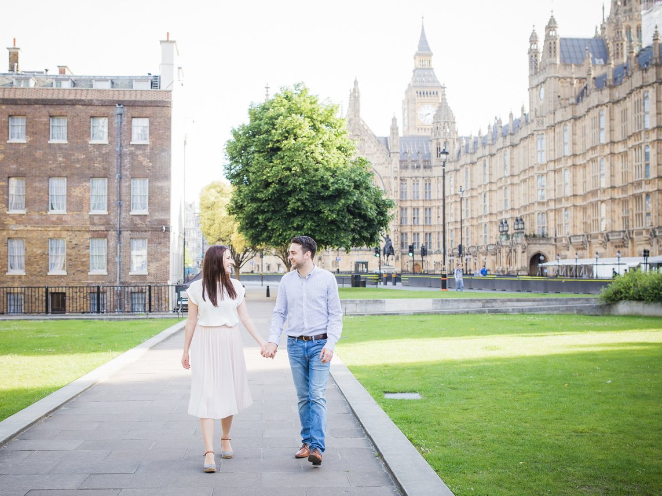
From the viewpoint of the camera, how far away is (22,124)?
31.0m

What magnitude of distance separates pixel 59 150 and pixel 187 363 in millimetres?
27863

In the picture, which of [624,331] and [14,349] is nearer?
[14,349]

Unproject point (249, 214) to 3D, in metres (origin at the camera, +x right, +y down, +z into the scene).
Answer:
(-4.54, -1.87, 37.40)

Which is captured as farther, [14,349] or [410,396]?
[14,349]

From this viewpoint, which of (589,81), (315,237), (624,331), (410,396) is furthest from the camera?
(589,81)

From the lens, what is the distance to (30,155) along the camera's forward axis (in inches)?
1220

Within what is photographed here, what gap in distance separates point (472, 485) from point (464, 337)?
12.3m

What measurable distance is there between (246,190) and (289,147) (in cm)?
350

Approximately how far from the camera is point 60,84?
3356 centimetres

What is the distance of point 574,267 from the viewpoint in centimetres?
6586

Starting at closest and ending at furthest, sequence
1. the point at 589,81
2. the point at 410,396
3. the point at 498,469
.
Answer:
the point at 498,469 → the point at 410,396 → the point at 589,81

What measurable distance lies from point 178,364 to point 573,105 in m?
65.8

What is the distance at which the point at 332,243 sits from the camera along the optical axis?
36530 mm

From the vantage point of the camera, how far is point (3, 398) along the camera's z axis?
860 cm

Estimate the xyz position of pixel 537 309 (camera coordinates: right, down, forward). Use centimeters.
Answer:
(832, 248, 2722)

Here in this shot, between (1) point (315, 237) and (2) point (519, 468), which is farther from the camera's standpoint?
(1) point (315, 237)

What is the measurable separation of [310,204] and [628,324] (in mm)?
19117

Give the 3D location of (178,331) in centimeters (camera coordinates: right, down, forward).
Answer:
(-443, 244, 1930)

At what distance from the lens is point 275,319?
20.7 feet

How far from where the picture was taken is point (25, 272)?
30.6 meters

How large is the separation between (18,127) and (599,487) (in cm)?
3158

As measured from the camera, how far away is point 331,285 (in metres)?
6.15
